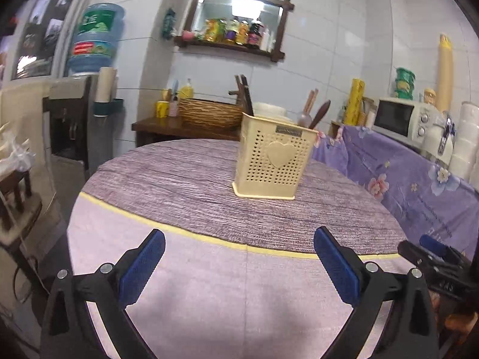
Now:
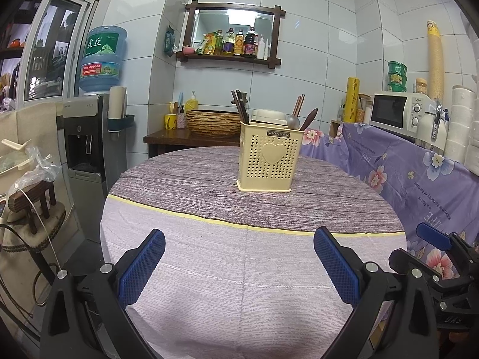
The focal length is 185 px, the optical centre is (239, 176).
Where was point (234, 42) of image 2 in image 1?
[238, 31]
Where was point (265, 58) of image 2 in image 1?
[268, 51]
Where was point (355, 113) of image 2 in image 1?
[357, 116]
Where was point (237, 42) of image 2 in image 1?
[240, 31]
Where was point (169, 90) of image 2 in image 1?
[164, 76]
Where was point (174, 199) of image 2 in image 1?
[156, 204]
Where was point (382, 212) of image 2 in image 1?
[389, 228]
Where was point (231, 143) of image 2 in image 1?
[227, 137]
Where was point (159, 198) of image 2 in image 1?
[138, 201]
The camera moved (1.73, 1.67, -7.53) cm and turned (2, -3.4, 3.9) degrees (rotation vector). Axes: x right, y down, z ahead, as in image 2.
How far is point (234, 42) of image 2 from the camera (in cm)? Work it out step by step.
Same point in image 1: (238, 31)
Lens distortion: too large to triangulate
Depth ≈ 107.2 cm
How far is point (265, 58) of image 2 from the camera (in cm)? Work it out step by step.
Same point in image 1: (268, 51)
Lens distortion: too large to triangulate
Depth ≈ 112.7 cm
